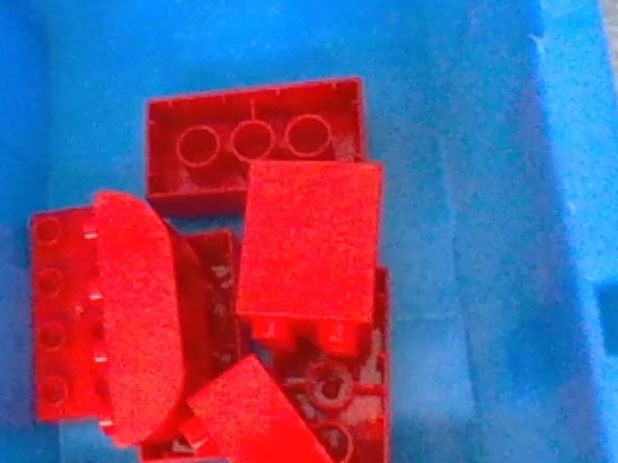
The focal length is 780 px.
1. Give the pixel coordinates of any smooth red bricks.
<305, 241>
